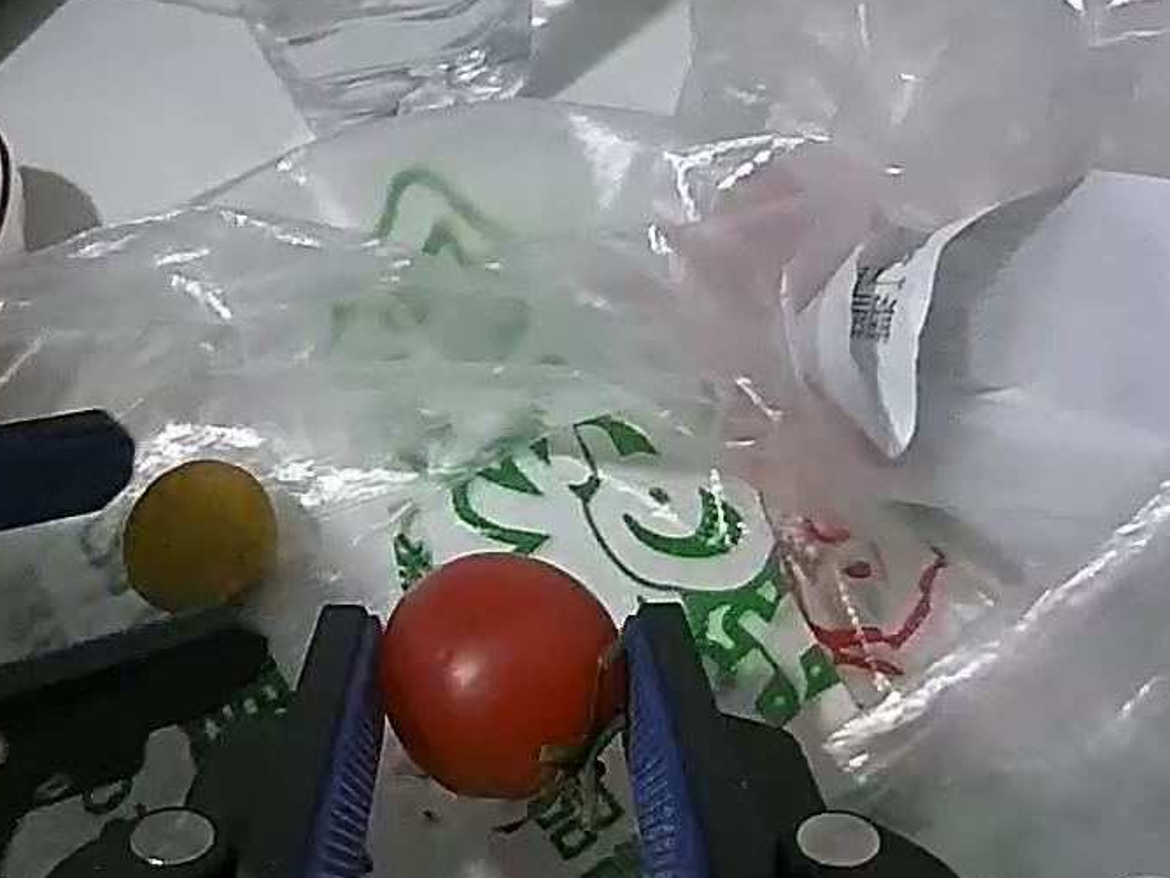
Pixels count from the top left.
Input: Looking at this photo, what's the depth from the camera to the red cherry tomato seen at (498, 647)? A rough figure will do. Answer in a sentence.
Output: It's roughly 11 centimeters from the lens.
